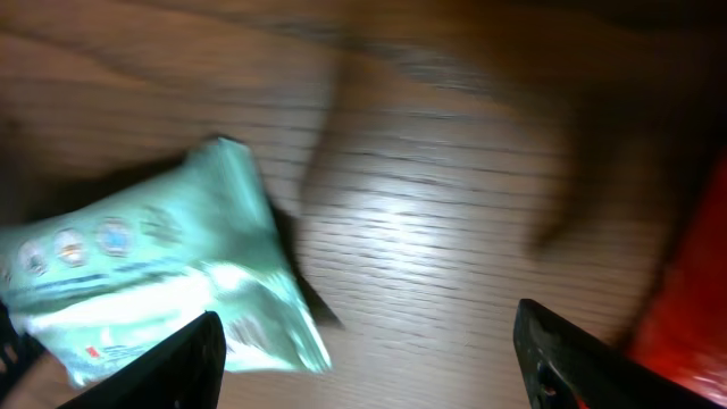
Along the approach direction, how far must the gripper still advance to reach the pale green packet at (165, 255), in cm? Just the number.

3.2

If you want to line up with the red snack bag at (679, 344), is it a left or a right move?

right

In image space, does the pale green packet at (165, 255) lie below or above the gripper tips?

above

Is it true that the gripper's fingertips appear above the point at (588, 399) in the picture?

yes

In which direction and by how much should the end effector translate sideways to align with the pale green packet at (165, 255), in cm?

left: 6.5

